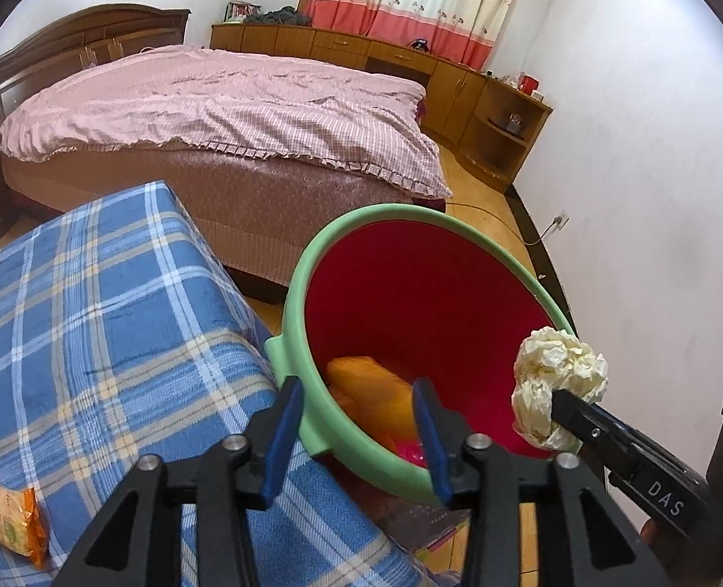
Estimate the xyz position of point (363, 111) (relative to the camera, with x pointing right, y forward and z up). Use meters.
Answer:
(0.006, 0.679, 0.466)

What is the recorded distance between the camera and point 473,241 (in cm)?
28.3

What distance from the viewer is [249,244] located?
0.682 meters

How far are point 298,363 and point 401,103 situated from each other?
1.124m

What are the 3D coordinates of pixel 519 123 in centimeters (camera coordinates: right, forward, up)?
(119.9, 183.7, 131.1)

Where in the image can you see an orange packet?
(375, 404)

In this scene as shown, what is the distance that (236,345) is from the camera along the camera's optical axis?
177mm

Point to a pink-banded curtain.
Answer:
(405, 8)

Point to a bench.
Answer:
(92, 301)

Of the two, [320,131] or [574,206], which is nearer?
[320,131]

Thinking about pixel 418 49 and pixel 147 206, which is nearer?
pixel 147 206

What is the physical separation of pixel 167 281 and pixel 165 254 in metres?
0.031

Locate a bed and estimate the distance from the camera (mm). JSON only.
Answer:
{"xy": [216, 102], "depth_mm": 619}

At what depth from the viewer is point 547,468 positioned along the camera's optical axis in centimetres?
6.4

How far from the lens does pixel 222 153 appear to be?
0.563 meters

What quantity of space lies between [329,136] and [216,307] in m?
0.510

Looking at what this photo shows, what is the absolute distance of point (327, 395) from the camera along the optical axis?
0.145 meters

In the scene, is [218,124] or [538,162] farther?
[538,162]

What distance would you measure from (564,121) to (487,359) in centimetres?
194.4

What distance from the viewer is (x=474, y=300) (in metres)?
0.311

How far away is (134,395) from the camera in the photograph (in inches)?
5.19
